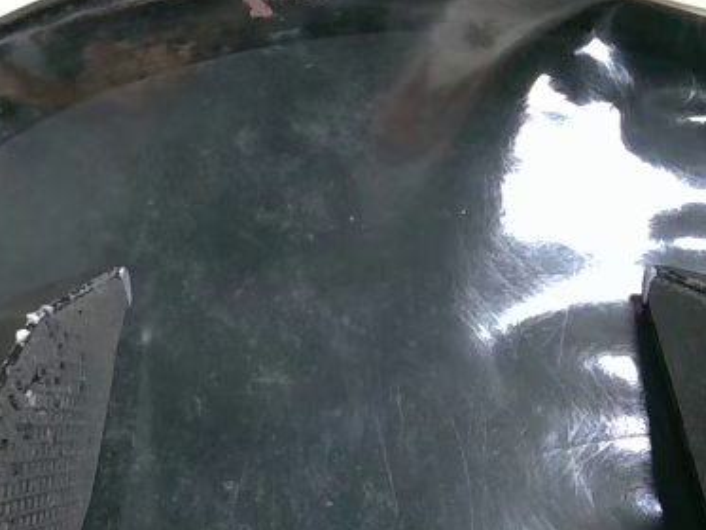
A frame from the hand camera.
Q1. Guess how far the point at 159,294 is from the lens. Reply in plain English.
A1. The depth at the point at 159,294 is 0.112 m.

Q2. Are the camera and the point at 506,29 separated by more than 0.08 m? Answer yes or no.
A2. Yes.

Q3. How far off is the point at 358,70 from whoever took this picture? Reply in plain English.
A3. In this image, the depth of the point at 358,70 is roughly 0.133 m.

Q4. The point at 354,269: more than 0.06 m from the lens or not? Answer yes or no.
A4. Yes.

Q5. Work out how far the point at 29,127 is from the point at 31,275. Reply in plain English.
A5. The estimated distance from the point at 31,275 to the point at 29,127 is 0.033 m.

Q6. The point at 566,50 — depth? Reply in plain English.
A6. The image puts the point at 566,50 at a depth of 0.126 m.

Q7. Quick sanity check: the point at 29,127 more than 0.32 m out from the camera? Answer yes or no.
A7. No.

Q8. how far between the point at 506,29 and the point at 358,70
Reply in plain English.
A8. Measured in 3D, the distance from the point at 506,29 to the point at 358,70 is 0.027 m.

